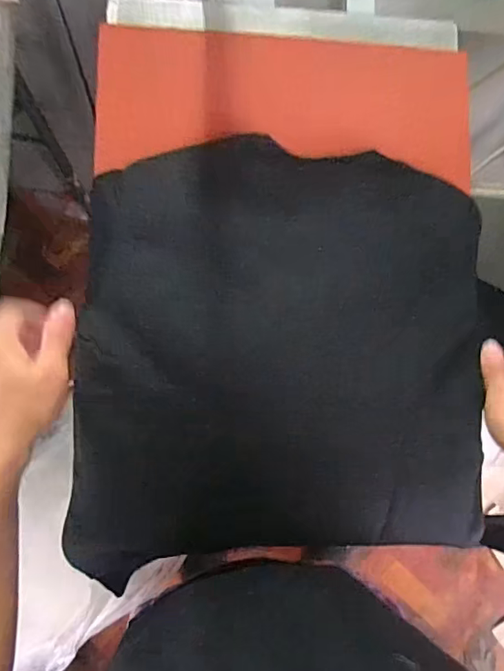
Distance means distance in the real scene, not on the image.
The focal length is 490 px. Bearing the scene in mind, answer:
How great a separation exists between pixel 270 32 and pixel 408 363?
41.4 centimetres

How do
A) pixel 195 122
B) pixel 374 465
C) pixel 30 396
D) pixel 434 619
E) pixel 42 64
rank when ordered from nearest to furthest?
pixel 30 396, pixel 374 465, pixel 195 122, pixel 42 64, pixel 434 619

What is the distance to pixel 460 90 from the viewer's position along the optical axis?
2.011 ft

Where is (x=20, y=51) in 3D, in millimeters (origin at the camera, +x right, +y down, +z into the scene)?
(-396, -471, 1032)

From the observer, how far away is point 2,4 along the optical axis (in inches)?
30.33

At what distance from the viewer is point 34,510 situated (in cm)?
71.2

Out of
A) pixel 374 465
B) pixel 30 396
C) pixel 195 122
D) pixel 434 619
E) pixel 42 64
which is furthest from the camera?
pixel 434 619

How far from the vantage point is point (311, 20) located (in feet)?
2.138

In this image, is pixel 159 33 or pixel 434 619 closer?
pixel 159 33

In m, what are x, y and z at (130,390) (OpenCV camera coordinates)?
(-0.114, 0.060, 0.485)

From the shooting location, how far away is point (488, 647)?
114.7 cm

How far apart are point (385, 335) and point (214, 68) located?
1.131 ft

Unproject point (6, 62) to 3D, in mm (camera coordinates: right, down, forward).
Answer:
(-319, -342, 779)

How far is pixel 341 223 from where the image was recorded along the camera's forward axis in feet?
1.684

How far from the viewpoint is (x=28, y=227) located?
1364mm

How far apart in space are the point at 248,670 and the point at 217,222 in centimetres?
39.5

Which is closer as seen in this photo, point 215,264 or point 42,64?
point 215,264

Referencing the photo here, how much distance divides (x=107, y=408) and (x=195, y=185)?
9.20 inches

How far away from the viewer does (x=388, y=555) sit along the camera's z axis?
4.006 ft

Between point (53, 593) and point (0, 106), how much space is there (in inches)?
27.03

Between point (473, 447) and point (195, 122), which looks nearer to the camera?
point (473, 447)

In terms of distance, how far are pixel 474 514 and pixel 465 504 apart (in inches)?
0.70

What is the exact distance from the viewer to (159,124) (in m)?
0.591
